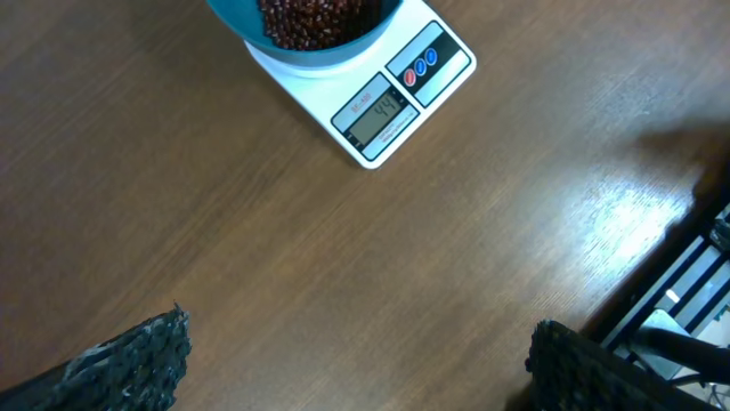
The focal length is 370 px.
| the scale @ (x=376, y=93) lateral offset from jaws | Right by 0.010 m. |
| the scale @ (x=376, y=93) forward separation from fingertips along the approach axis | 0.289 m. |
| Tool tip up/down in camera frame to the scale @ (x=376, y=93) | Up. |
